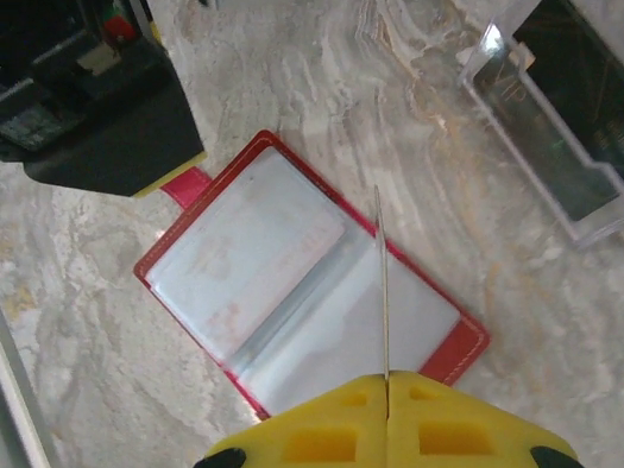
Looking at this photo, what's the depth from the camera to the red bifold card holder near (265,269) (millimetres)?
About 229 millimetres.

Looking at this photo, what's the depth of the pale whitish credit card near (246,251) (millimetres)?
About 232 millimetres.

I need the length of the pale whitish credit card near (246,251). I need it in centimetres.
About 9 centimetres.

